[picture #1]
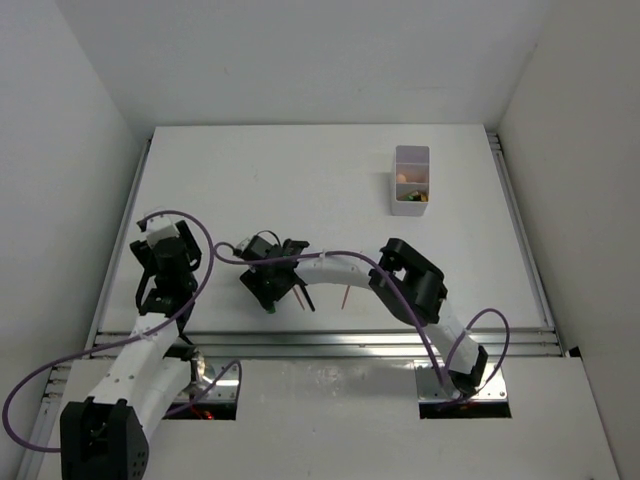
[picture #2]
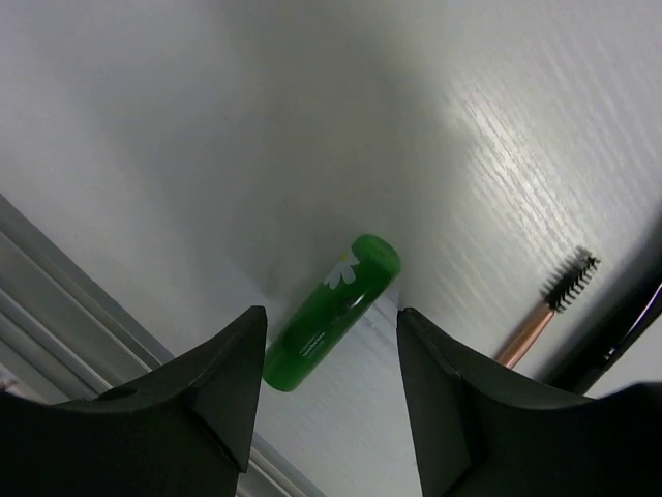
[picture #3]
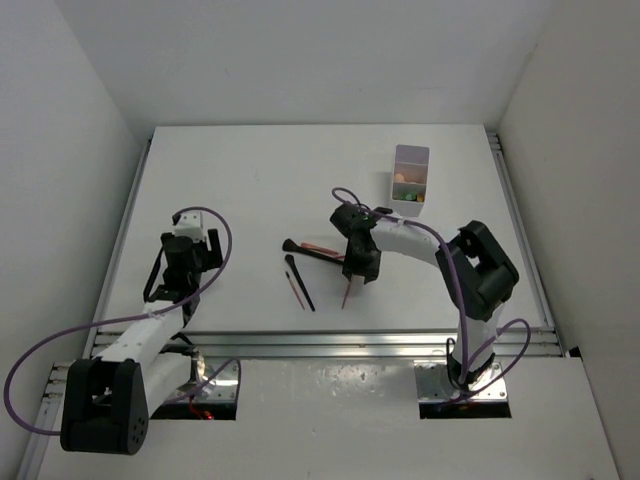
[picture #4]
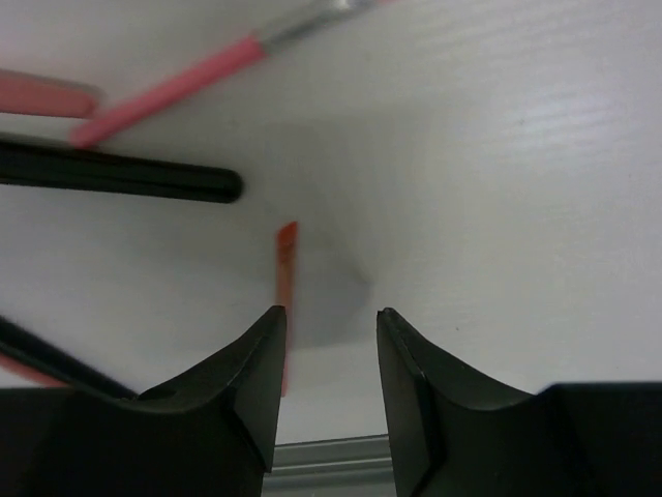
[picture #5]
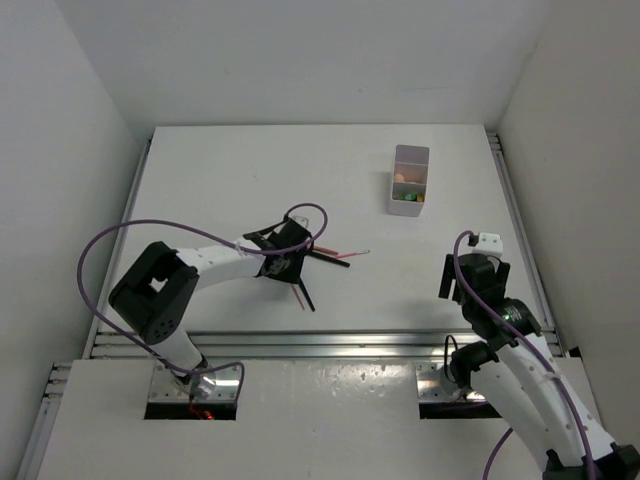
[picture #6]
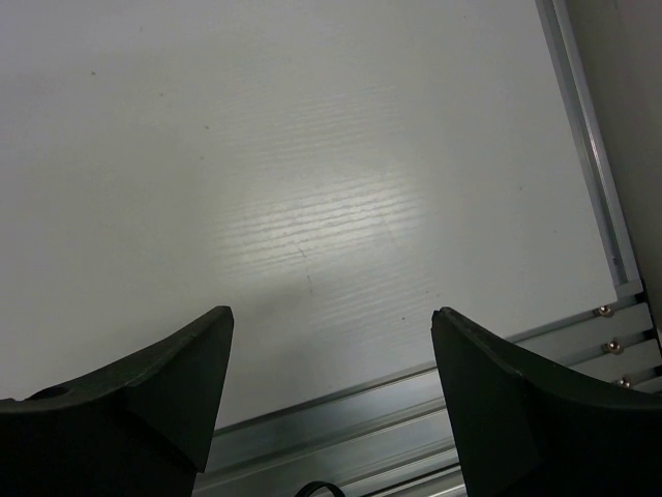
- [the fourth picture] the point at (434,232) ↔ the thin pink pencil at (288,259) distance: 5.5 cm
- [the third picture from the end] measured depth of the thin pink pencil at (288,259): 15.3 cm
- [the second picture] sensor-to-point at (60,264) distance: 16.7 cm
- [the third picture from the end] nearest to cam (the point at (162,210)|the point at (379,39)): the point at (379,39)
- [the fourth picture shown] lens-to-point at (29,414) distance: 3.3 cm
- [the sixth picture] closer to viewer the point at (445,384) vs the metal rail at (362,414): the point at (445,384)
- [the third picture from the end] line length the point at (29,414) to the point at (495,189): 13.2 cm
